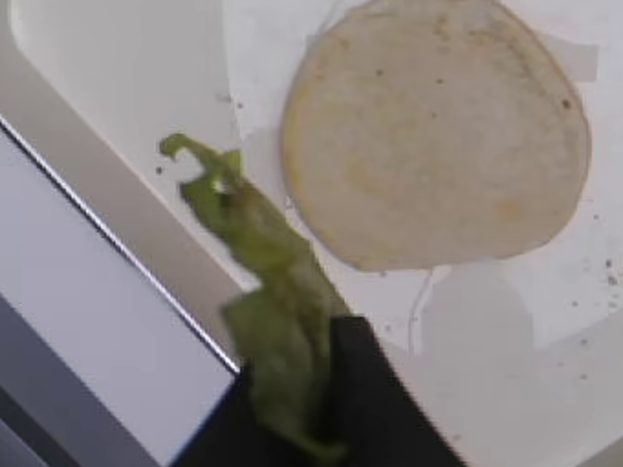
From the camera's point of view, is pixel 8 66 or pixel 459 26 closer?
pixel 459 26

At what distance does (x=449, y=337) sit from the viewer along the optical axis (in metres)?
0.296

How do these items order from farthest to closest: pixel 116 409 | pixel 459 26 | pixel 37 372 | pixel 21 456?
pixel 37 372, pixel 21 456, pixel 116 409, pixel 459 26

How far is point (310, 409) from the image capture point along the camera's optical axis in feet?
0.330

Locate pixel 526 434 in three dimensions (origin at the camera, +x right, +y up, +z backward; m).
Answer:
(0.071, -0.065, -0.303)

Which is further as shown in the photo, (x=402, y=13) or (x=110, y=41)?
(x=110, y=41)

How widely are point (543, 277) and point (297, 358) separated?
0.194m

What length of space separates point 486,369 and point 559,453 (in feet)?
0.123

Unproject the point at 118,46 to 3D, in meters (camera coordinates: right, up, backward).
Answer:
(-0.061, 0.059, -0.280)

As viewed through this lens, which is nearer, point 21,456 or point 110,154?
point 110,154

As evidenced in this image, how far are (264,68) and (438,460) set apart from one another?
205 mm

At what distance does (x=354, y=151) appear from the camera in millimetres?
266

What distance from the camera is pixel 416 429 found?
0.295ft

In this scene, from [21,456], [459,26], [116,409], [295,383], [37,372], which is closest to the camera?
[295,383]

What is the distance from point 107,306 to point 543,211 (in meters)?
0.152

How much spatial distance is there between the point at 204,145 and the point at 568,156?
0.111m

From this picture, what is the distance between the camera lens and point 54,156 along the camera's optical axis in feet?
0.900

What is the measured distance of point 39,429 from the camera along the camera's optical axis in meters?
0.564

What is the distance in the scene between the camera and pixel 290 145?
0.883ft

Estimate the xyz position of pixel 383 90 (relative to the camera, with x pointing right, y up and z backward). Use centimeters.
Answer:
(2.1, 4.2, -25.9)

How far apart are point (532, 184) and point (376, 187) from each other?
0.150 feet

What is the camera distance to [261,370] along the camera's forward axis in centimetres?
10.1

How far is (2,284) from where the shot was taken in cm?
32.1
